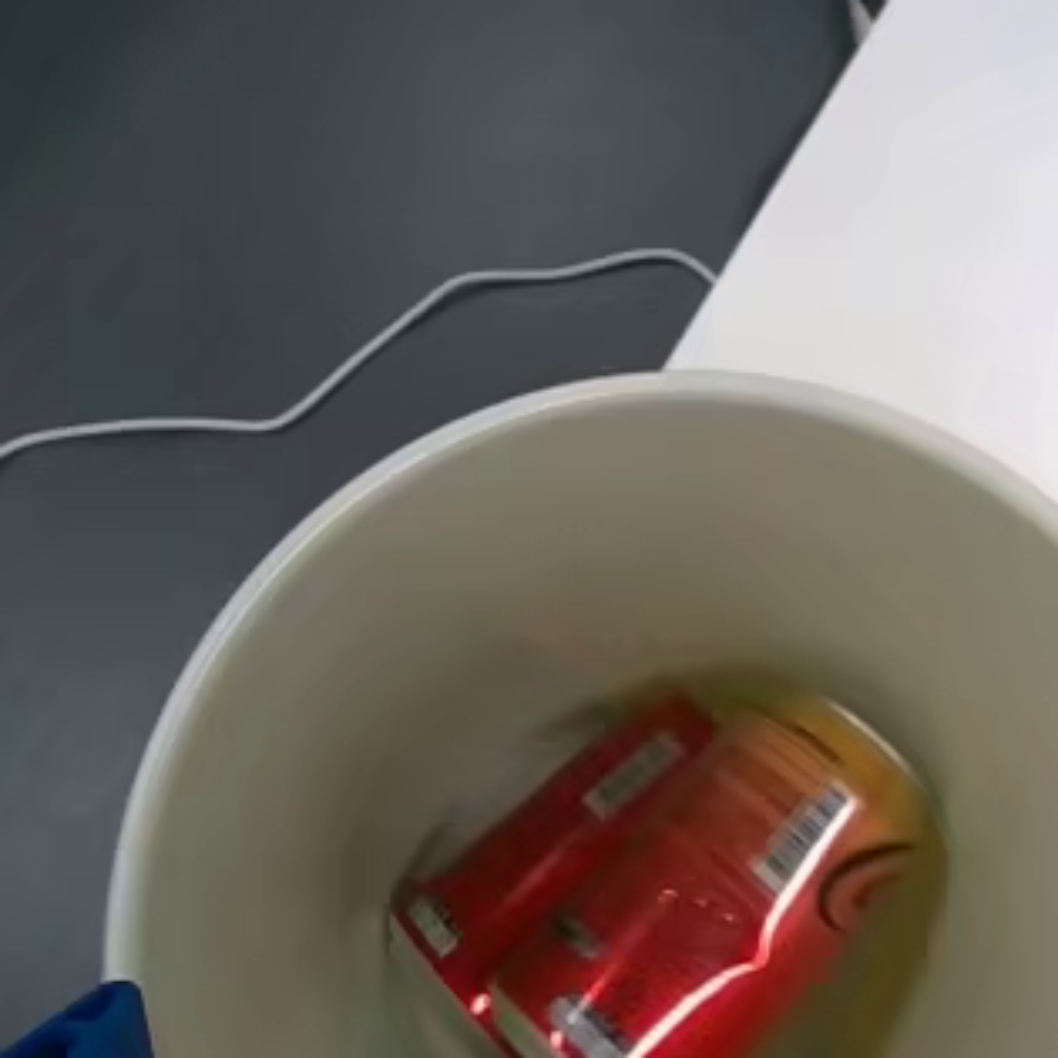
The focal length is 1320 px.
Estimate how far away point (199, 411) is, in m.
1.323
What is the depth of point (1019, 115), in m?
0.572
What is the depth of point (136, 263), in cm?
136.0
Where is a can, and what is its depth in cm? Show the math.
Location: (656, 982)
Endpoints: (635, 837), (802, 992)
Span in pixels = sqrt((802 - 635)^2 + (992 - 837)^2) = 228 px
Physical span: about 6.2 cm
Depth = focal length * physical span / span in pixels = 1320 * 6.2 / 228 = 35.9 cm
